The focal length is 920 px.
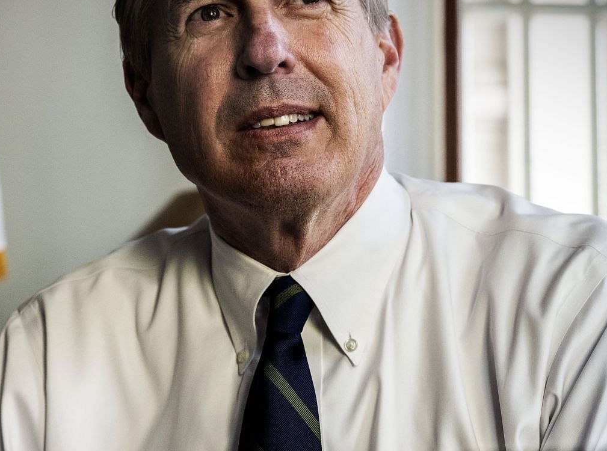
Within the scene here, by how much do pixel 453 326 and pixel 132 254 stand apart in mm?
513

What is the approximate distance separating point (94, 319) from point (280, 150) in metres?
0.36

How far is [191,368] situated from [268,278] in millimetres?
150

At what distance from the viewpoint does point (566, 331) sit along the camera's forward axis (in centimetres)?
106

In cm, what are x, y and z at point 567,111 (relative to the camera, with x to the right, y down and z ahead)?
(96, -42, 332)

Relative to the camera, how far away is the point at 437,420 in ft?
3.50

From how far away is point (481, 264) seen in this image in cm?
120

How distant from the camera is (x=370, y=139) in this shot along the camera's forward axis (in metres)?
1.22

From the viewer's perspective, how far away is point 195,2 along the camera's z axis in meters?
1.24

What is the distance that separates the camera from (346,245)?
117cm

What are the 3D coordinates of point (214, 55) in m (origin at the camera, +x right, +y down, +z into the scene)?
(-0.12, -0.22, 1.21)

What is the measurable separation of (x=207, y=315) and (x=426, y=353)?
0.98 ft

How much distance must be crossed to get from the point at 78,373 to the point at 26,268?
1740 mm

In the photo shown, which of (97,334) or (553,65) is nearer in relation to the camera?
(97,334)

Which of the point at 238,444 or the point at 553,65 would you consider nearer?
the point at 238,444

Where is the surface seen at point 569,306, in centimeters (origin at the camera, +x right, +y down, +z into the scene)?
(31, 10, 107)

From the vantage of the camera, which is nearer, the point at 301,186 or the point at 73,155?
the point at 301,186

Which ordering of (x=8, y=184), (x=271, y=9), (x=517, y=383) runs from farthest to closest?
(x=8, y=184) → (x=271, y=9) → (x=517, y=383)

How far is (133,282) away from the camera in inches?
52.5

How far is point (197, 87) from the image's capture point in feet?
3.97

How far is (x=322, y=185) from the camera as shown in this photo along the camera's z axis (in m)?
1.14

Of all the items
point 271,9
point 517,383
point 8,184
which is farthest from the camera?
point 8,184

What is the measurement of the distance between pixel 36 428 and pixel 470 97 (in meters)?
2.41
